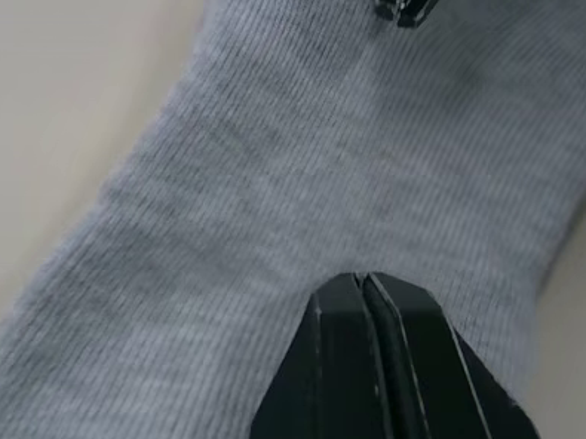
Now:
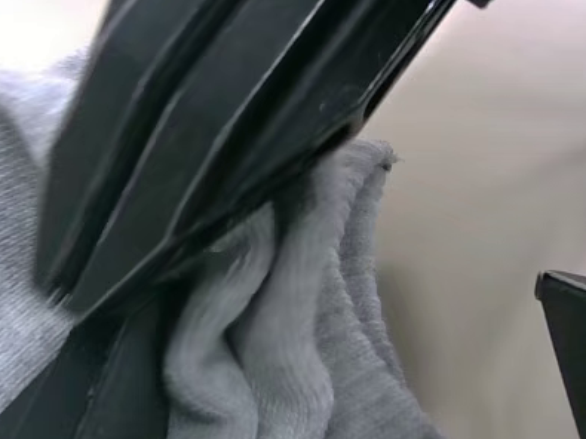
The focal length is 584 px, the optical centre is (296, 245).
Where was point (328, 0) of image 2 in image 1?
out of view
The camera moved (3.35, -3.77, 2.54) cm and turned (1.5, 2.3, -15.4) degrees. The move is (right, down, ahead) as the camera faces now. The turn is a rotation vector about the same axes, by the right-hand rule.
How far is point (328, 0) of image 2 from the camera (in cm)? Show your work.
Match in image 1: out of view, so can't triangulate
Estimated depth ≈ 6.5 cm
